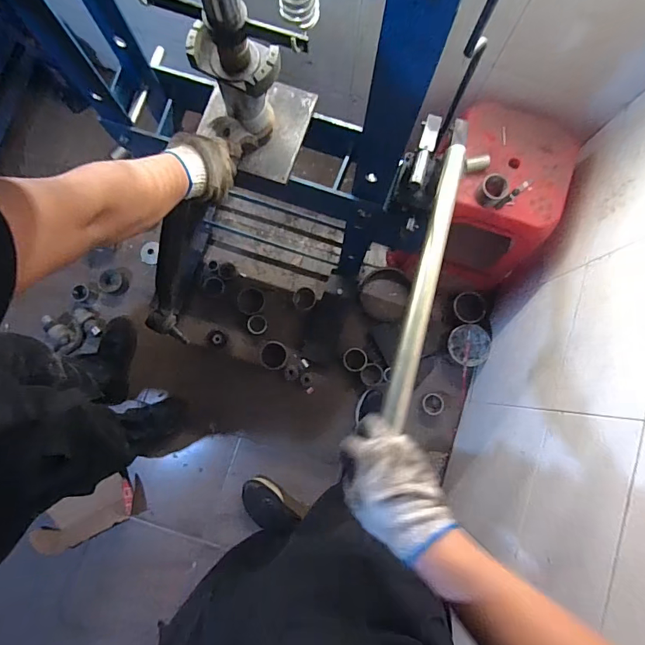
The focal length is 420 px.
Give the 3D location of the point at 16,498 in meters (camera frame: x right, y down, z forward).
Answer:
(-0.392, 0.225, 0.538)

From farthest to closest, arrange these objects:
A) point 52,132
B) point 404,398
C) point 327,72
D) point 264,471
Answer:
point 52,132, point 264,471, point 327,72, point 404,398

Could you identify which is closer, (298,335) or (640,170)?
(640,170)

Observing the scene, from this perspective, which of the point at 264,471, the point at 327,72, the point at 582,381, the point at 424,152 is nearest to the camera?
the point at 424,152

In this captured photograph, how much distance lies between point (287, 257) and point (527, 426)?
812 millimetres

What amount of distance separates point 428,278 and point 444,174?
184 millimetres

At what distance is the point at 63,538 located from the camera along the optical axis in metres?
1.202

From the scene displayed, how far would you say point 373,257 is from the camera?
1331mm

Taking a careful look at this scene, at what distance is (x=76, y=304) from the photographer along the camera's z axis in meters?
1.261

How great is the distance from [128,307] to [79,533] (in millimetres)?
668

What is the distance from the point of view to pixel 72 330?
49.31 inches

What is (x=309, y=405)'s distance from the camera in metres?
1.265

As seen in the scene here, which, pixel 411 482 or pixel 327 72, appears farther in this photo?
pixel 327 72

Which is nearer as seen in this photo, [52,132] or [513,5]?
[513,5]

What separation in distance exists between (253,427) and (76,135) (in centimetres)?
119.6

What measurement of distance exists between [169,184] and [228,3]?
0.249 metres

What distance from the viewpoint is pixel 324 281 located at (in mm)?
1291

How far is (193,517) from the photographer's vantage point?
1.223 metres

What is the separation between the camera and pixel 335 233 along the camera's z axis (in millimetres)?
1347

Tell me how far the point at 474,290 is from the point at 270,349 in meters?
0.624

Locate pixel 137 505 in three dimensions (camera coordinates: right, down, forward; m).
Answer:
(-0.529, 0.522, 1.199)

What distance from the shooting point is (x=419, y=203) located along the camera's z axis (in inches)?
31.36

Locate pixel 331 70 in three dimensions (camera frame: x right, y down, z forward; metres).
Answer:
(0.023, -0.640, 1.068)
